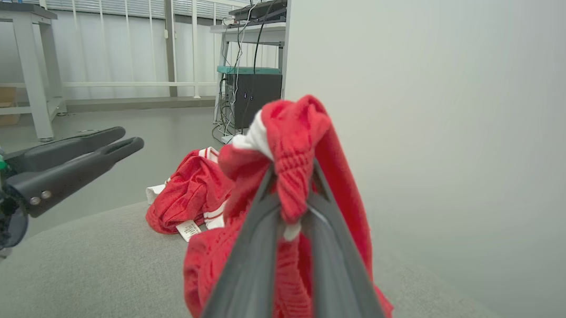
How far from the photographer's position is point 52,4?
2081 millimetres

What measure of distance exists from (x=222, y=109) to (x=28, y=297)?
1.948m

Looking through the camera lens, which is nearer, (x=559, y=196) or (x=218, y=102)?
(x=559, y=196)

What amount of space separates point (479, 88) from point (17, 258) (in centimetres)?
78.7

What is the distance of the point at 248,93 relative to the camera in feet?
6.617

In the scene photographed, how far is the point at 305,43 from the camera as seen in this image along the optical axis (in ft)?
2.845

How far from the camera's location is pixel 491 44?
44.0cm

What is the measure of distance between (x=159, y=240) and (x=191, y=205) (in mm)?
65

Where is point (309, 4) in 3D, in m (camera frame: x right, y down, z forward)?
(0.086, -0.512, 0.821)

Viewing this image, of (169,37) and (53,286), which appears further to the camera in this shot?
(169,37)

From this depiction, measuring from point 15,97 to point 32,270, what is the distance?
219.3 centimetres

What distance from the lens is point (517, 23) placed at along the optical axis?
1.321ft

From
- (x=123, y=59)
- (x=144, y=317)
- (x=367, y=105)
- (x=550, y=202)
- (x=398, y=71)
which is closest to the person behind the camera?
(x=144, y=317)

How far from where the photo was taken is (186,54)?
2.637 metres

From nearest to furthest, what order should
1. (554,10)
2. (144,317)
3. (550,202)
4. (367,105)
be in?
(144,317) < (554,10) < (550,202) < (367,105)

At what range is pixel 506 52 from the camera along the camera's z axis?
1.388 ft

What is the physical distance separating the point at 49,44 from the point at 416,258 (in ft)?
9.979

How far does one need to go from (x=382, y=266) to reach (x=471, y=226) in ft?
1.010

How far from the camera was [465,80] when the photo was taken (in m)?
0.487

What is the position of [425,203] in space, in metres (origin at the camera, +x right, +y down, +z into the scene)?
(0.341, 0.107, 0.596)

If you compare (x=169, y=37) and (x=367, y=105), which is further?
(x=169, y=37)

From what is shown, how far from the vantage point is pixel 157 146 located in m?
1.747

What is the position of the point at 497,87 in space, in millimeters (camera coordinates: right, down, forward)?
(401, -134, 444)
